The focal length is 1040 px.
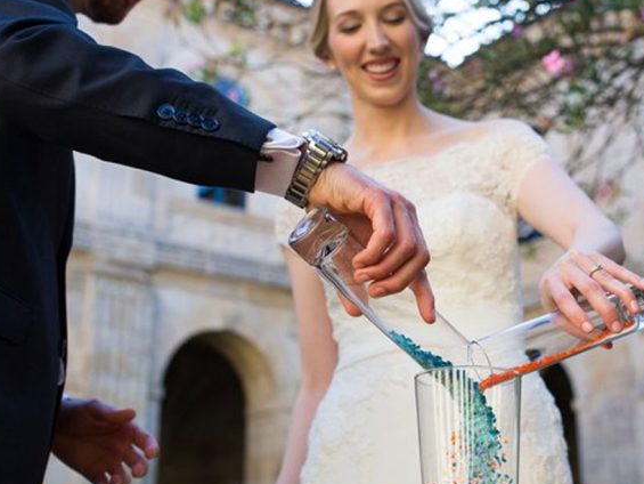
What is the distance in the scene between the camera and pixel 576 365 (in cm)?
1548

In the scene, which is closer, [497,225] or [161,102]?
[161,102]

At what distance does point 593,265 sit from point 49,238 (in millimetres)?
835

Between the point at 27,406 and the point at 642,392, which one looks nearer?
the point at 27,406

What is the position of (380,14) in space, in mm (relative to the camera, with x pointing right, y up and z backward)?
(127, 497, -2277)

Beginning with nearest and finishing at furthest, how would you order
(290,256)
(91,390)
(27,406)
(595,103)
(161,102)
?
(161,102) → (27,406) → (290,256) → (595,103) → (91,390)

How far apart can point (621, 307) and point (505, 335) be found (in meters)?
0.15

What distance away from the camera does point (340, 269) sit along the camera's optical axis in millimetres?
1236

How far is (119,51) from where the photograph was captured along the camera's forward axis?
1.26 metres

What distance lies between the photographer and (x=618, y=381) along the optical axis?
586 inches

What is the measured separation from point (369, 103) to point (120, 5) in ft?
2.19

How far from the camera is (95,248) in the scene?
45.4ft

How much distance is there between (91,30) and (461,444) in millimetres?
13508

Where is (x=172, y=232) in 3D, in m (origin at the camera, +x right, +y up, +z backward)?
(-2.10, 0.14, -15.06)

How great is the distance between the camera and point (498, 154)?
2.21 meters

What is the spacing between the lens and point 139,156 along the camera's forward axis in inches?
48.2

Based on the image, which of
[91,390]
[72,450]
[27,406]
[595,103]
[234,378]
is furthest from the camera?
[234,378]

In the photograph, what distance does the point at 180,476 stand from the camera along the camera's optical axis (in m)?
19.4

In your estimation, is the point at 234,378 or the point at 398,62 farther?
the point at 234,378

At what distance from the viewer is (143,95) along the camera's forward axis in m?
1.22

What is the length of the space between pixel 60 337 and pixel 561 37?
4143 mm

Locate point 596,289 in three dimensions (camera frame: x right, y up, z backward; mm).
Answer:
(330, -57, -1233)

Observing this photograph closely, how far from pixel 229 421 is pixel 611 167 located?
30.5ft
